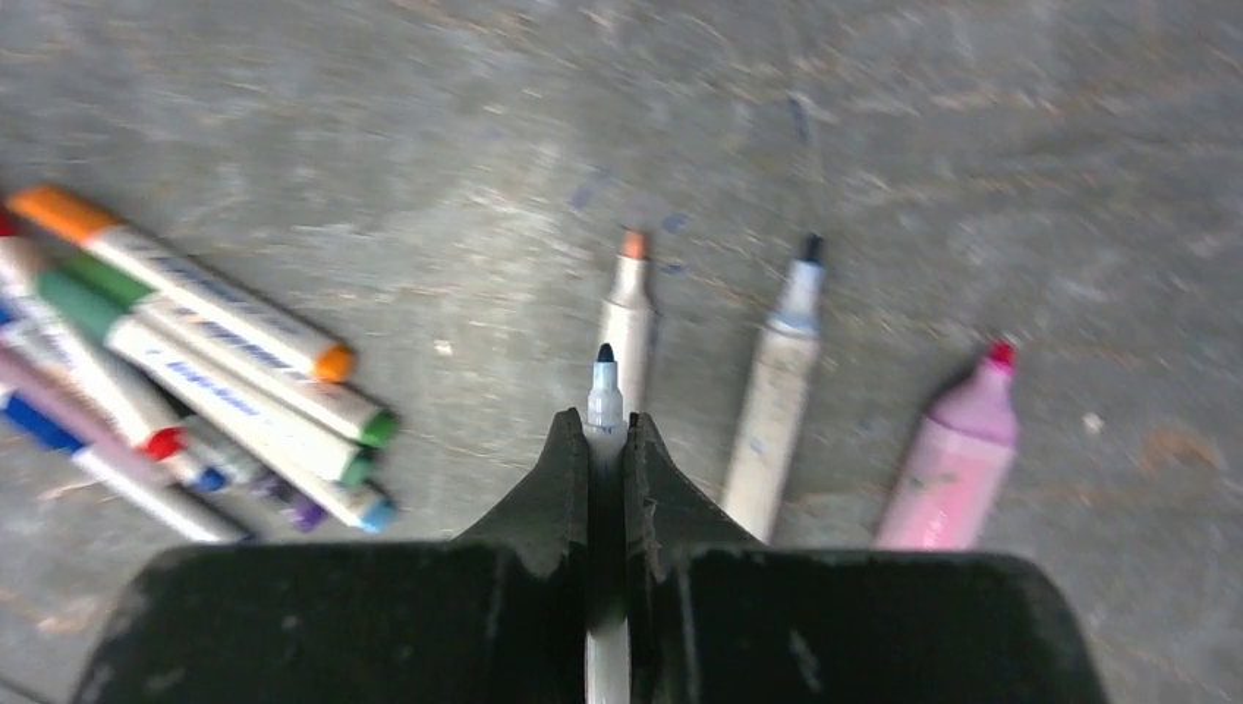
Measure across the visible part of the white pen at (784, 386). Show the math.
Physical size ~ 1.6 cm
Edges: (751, 378), (807, 392)
Size in pixels = sqrt((807 - 751)**2 + (392 - 378)**2) = 58 px
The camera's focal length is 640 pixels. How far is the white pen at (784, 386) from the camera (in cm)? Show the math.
Depth = focal length * physical size / size in pixels = 640 * 1.6 / 58 = 17.7 cm
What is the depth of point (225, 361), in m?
0.205
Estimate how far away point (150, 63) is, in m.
0.198
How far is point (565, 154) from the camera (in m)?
0.181
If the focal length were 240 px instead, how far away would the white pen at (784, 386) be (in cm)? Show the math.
Depth = focal length * physical size / size in pixels = 240 * 1.6 / 58 = 6.6 cm
